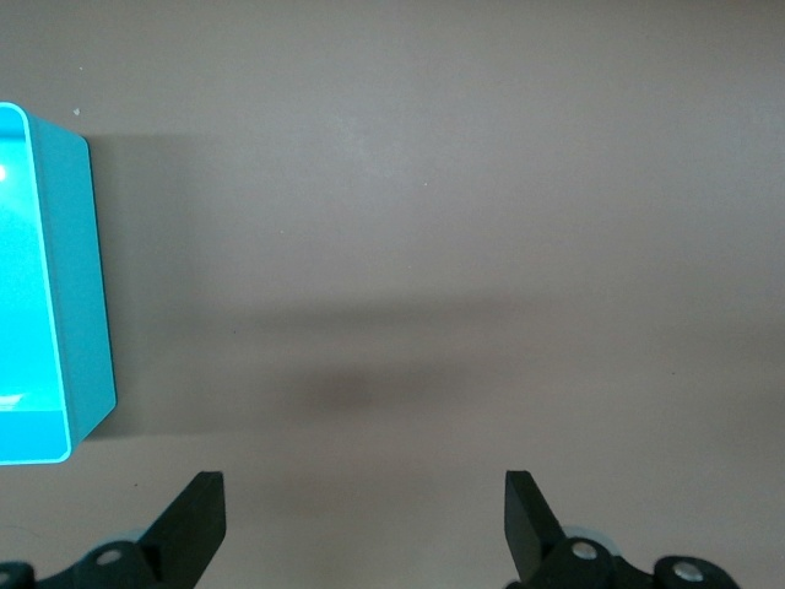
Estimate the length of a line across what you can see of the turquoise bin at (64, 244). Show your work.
Real size ≈ 31.6 cm
Edges: (58, 128), (58, 461)
Apparent size = 461 - 128 = 333 px
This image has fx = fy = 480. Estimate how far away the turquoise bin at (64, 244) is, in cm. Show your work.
Depth = focal length * real size / apparent size = 480 * 31.6 / 333 = 45.5 cm
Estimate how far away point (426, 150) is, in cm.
51.0
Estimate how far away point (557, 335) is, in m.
0.559
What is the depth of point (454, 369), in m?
0.560
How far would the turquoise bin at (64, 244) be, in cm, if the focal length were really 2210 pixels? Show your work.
Depth = focal length * real size / apparent size = 2210 * 31.6 / 333 = 209.7 cm
